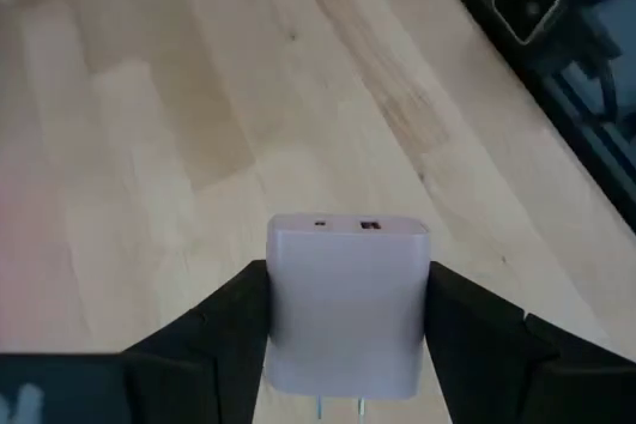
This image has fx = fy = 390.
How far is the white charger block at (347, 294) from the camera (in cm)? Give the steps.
True span ≈ 4.6 cm
Endpoints: (345, 396), (349, 216)
Span in the image = √((349 − 345)² + (396 − 216)²) = 180 px
Depth = focal length × true span ÷ span in the image = 390 × 4.6 ÷ 180 = 10.0 cm
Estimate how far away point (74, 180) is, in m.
0.280
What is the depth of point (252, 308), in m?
0.080
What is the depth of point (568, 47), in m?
0.233
